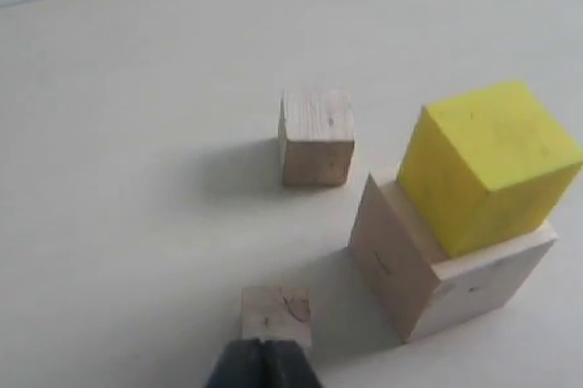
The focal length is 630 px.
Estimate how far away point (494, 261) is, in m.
0.35
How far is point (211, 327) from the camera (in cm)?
40.4
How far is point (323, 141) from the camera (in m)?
0.44
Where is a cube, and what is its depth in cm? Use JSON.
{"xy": [489, 163], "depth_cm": 30.9}
